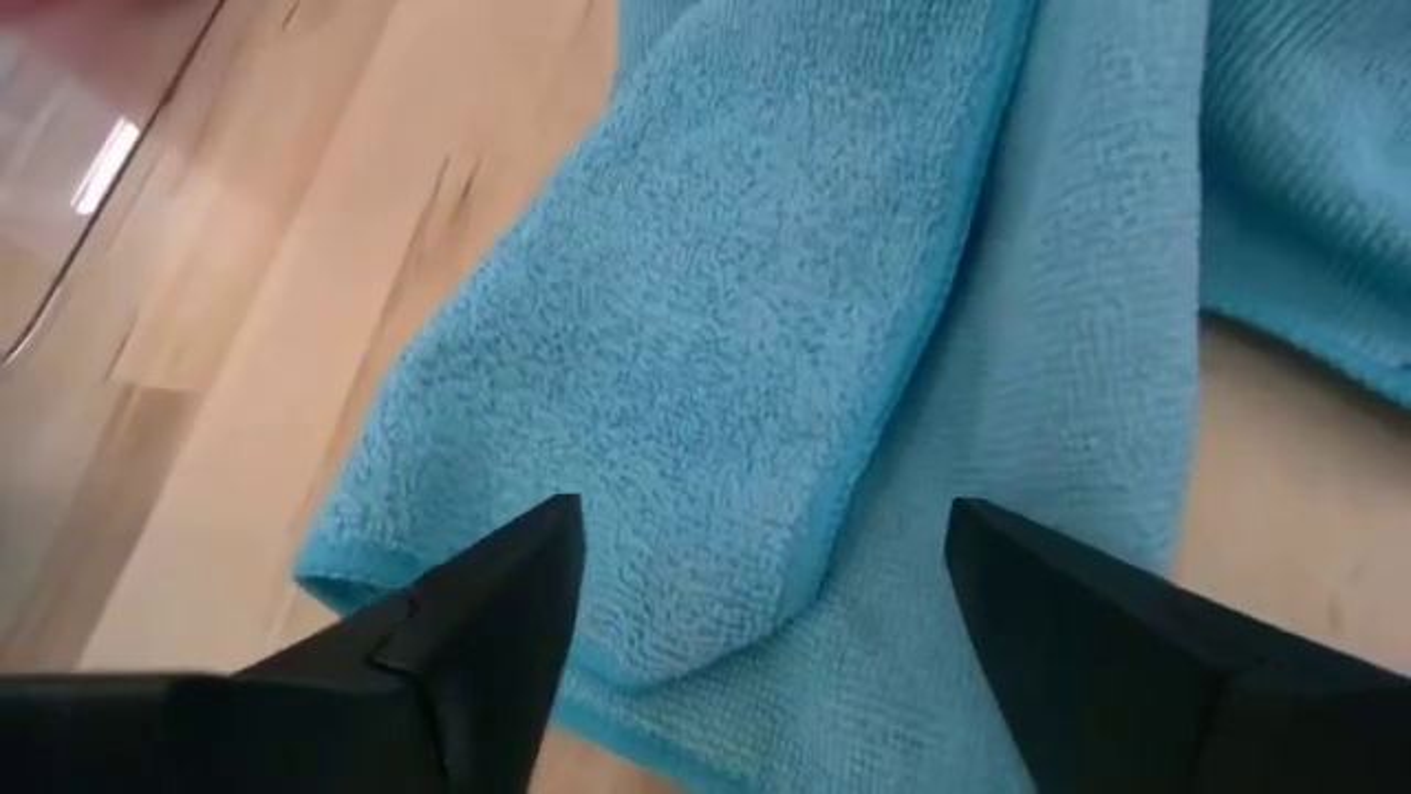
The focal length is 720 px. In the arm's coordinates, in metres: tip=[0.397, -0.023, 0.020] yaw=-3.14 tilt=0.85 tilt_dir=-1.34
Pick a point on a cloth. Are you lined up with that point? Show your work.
Cloth: pixel (821, 695)
Where the gripper would land, going straight down: (798, 563)
Gap right in the picture ~ 0.002 m
Gap up in the picture ~ -0.022 m
Picture right, in the arm's axes = (cos(yaw), sin(yaw)) = (cos(-3.14), sin(-3.14)) = (-1.000, -0.002)
Picture up, in the arm's axes = (-sin(yaw), cos(yaw)) = (0.002, -1.000)
Move = gap right * picture right + gap up * picture up = 0.002 * (-1.000, -0.002) + (-0.022) * (0.002, -1.000) = (-0.002, 0.022) m
New position = tip + move = (0.397, -0.023) + (-0.002, 0.022) = (0.395, -0.001) m
Length of the move = sqrt((-0.002)**2 + 0.022**2) = 0.022 m
Lined up (within 0.02 m)? 0.022 >= 0.02, so no
